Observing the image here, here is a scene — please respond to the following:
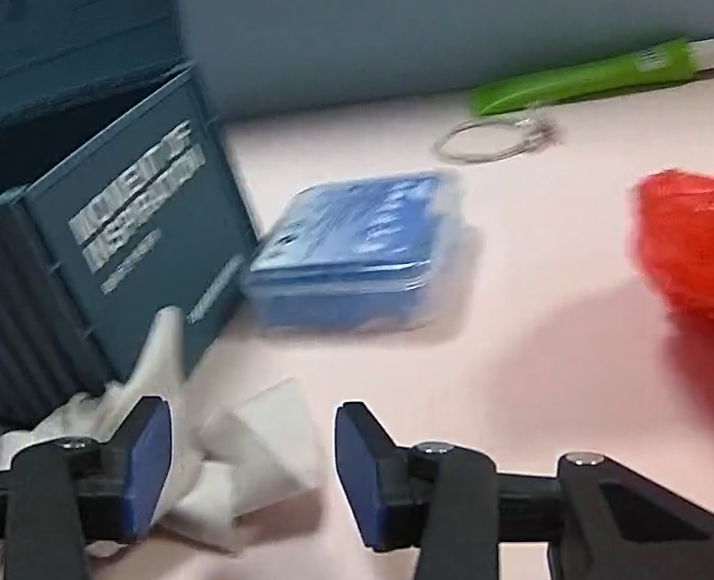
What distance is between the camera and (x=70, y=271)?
17.9 cm

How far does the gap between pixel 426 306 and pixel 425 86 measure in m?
0.222

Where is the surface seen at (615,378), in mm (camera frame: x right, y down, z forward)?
(72, 25, 180)

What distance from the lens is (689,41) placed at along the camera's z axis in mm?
328

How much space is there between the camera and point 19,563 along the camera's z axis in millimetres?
62

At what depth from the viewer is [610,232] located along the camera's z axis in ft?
0.781

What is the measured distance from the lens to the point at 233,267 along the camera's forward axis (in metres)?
0.262

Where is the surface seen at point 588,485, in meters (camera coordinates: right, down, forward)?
(0.031, 0.026, 0.086)

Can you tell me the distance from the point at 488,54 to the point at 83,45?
22.7 cm

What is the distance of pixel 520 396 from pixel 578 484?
0.329ft

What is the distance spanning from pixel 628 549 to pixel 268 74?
1.358 ft

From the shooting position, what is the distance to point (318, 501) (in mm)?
171

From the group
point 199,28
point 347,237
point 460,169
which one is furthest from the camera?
point 199,28

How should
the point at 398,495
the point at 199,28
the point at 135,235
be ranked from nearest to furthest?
the point at 398,495
the point at 135,235
the point at 199,28

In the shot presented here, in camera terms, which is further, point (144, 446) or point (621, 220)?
point (621, 220)

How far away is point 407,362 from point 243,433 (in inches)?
2.37

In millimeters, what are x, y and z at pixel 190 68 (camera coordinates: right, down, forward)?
(-60, -81, 237)

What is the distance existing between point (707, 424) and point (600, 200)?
122mm

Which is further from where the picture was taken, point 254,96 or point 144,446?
point 254,96

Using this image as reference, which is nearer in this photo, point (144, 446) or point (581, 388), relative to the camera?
point (144, 446)

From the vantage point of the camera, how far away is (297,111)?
44.8cm

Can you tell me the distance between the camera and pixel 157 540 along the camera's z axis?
0.566ft

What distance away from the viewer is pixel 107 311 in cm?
19.3
